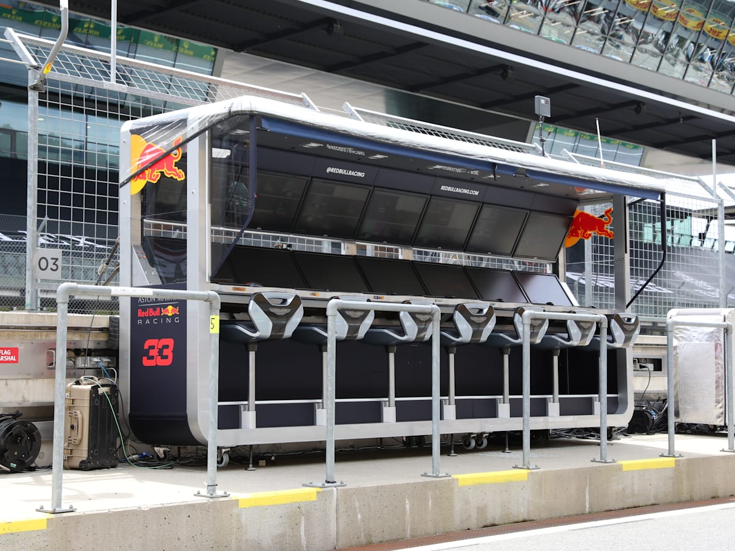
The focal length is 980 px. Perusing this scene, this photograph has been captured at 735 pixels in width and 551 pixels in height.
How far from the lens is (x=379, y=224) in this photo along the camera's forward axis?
1054cm

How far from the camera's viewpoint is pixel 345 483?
6707 mm

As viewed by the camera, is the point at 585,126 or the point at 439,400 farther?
the point at 585,126

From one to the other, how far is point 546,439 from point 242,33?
11.2 meters

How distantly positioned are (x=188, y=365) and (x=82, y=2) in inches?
471

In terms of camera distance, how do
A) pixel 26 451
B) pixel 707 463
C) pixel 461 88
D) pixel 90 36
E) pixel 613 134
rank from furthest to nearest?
1. pixel 613 134
2. pixel 461 88
3. pixel 90 36
4. pixel 707 463
5. pixel 26 451

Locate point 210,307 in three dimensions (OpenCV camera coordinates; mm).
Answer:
(-1058, 216, 6595)

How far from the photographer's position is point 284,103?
25.6ft

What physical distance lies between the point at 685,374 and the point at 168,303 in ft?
23.1

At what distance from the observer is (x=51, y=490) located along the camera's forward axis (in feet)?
18.5

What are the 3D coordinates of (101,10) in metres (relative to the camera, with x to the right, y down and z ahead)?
(-4.88, -4.88, 17.96)

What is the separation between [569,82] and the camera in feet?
72.3

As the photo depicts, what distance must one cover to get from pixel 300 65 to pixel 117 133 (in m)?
12.6

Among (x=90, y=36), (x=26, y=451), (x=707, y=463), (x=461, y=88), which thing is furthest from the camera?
(x=461, y=88)

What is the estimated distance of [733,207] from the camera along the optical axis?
14.5 m

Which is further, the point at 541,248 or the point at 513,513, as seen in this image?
the point at 541,248

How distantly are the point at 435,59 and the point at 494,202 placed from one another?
10068 millimetres

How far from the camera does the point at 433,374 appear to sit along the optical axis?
290 inches

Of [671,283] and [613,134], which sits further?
[613,134]

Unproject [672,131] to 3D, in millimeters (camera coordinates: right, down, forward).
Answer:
(8250, -3893, 26906)

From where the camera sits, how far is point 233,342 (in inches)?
314

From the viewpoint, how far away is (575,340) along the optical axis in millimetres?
9949

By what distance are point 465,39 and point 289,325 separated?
46.8 feet
